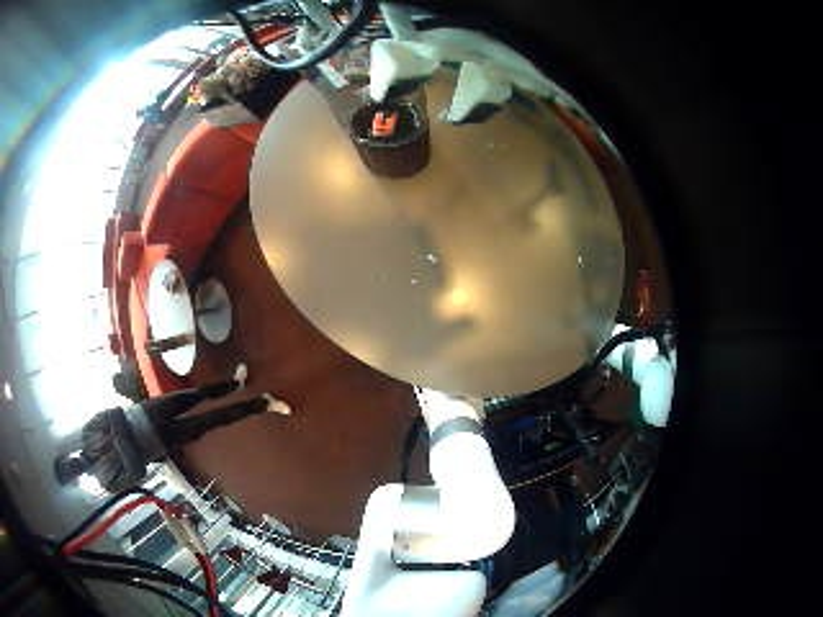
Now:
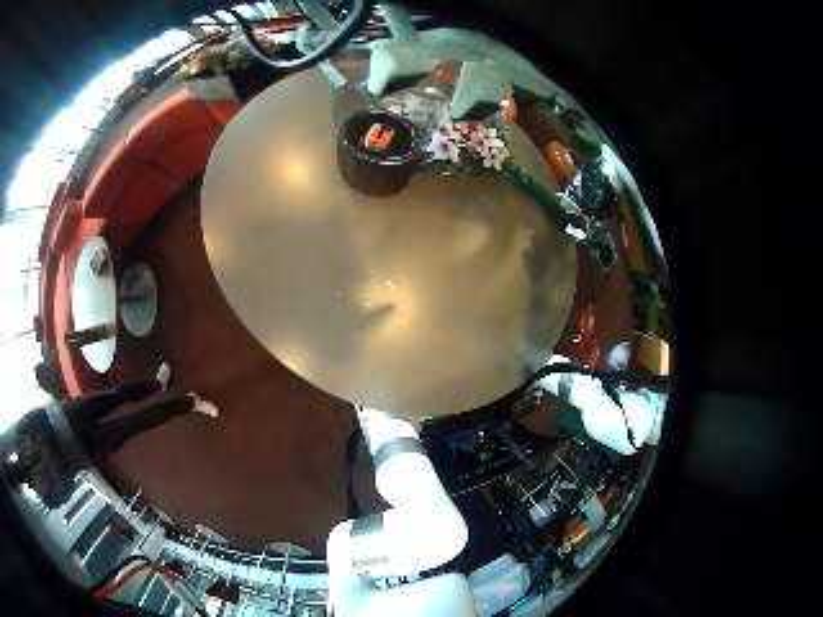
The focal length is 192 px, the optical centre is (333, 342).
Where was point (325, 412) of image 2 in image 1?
[392, 407]
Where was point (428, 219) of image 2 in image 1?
[458, 192]
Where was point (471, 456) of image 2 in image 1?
[537, 446]
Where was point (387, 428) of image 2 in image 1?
[445, 408]
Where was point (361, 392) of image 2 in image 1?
[421, 372]
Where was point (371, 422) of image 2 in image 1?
[430, 404]
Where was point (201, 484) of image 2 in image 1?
[271, 477]
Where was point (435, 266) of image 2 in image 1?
[475, 236]
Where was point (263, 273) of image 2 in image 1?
[316, 269]
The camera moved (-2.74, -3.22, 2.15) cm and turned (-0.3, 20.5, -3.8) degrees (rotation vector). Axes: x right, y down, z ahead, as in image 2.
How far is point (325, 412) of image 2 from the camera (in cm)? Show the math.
Match in image 1: (392, 407)
Lens distortion: small
With the camera's turn undone = (392, 407) rotated by (0.3, -20.5, 3.8) degrees = (317, 405)
Parallax in x = 317 - 325 = -8 px, too small to triangulate
Depth by eye ≈ 114.8 cm
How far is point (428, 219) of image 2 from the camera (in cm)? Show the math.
Match in image 1: (458, 192)
Lens distortion: too large to triangulate
Depth by eye ≈ 25.7 cm
